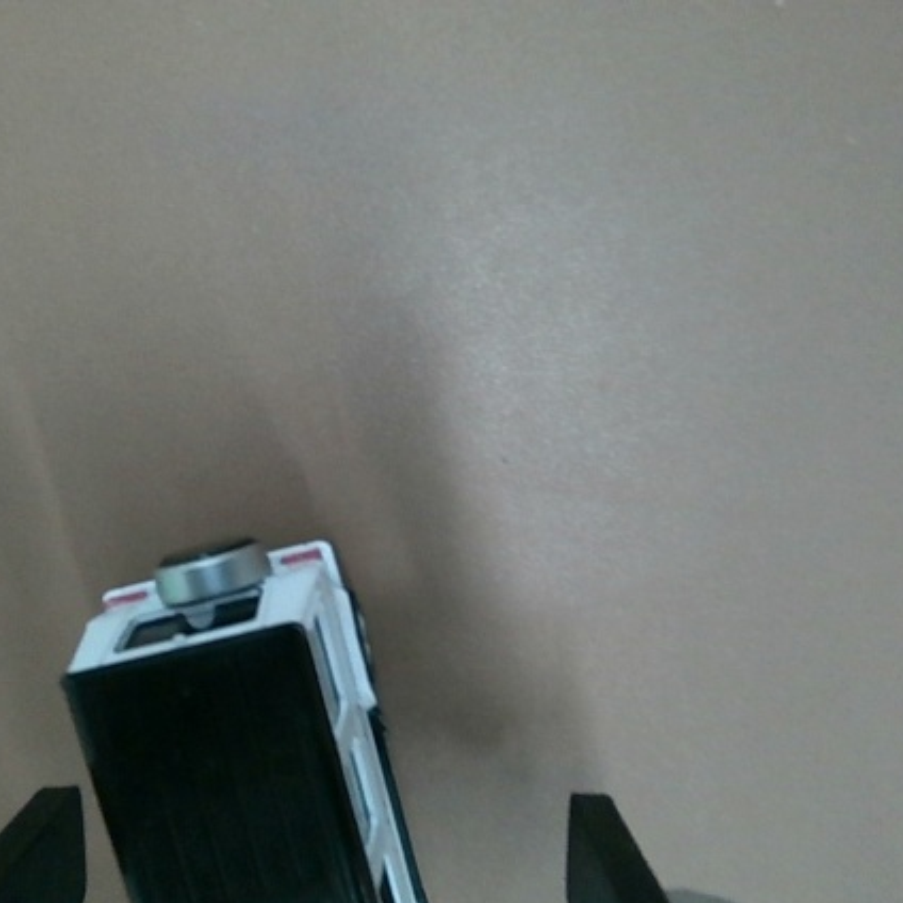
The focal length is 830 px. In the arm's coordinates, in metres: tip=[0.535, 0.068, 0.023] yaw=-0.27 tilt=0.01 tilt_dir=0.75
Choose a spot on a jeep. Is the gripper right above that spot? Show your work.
Jeep: pixel (256, 821)
Going straight down, the gripper lands at: (334, 814)
Offset right in the picture ≈ -0.011 m
Offset up in the picture ≈ 0.014 m
Picture right, in the arm's axes = (cos(yaw), sin(yaw)) = (cos(-0.27), sin(-0.27)) = (0.964, -0.267)
Picture up, in the arm's axes = (-sin(yaw), cos(yaw)) = (0.267, 0.964)
Move = offset right · picture right + offset up · picture up = -0.011 · (0.964, -0.267) + 0.014 · (0.267, 0.964) = (-0.007, 0.016) m
Goal = tip + move = (0.535, 0.068) + (-0.007, 0.016) = (0.528, 0.084) m
Distance to move = √((-0.007)² + 0.016²) = 0.017 m
Lined up (within 0.02 m)? 0.017 < 0.02, so yes
